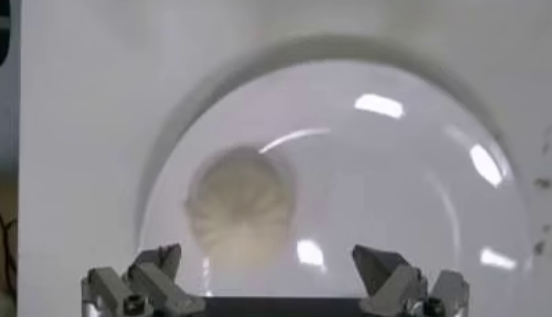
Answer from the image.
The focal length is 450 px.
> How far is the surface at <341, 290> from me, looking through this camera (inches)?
about 15.3 inches
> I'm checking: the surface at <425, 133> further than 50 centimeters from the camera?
no
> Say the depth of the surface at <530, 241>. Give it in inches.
about 15.4 inches
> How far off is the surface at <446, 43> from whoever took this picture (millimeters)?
about 391 millimeters
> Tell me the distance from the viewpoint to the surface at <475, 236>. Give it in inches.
about 15.5 inches
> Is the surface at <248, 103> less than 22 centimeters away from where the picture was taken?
no
